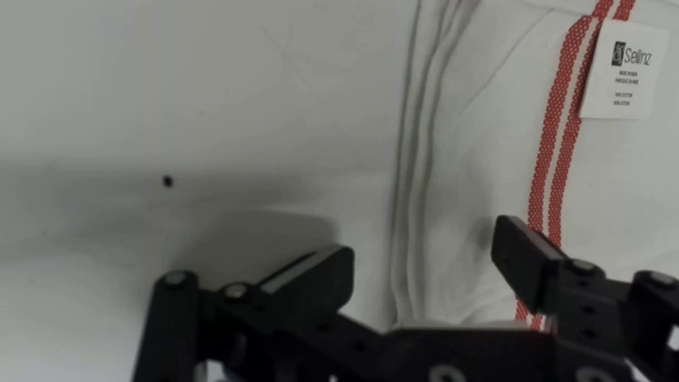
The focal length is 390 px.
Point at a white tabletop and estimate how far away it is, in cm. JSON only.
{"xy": [211, 116], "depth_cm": 11.1}
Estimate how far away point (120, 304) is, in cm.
11.3
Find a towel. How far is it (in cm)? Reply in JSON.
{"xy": [488, 159], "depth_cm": 16.4}
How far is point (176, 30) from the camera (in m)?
0.101
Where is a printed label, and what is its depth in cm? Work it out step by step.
Position in the image: (624, 68)
Opposite edges: (612, 118), (637, 24)
Apparent span = sqrt((637 - 612)^2 + (118 - 24)^2) = 97 px
True span ≈ 4.4 cm
Distance = focal length * true span / apparent span = 390 * 4.4 / 97 = 17.7 cm
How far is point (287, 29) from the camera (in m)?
0.114
